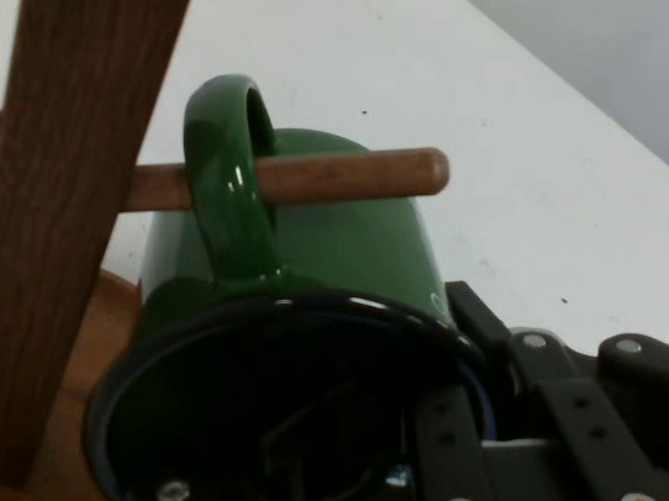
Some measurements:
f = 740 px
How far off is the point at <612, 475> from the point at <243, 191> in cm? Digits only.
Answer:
7.5
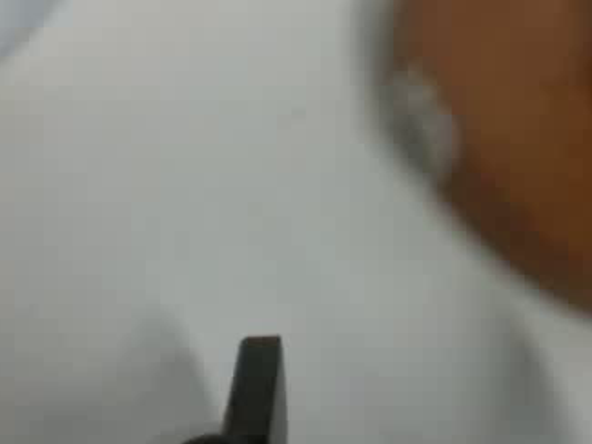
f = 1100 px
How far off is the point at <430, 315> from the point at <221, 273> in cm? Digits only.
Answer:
4.9
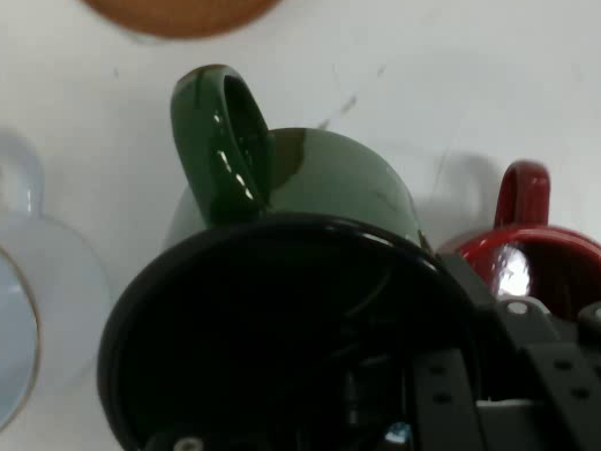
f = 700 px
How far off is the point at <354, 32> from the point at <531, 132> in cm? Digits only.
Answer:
11.0
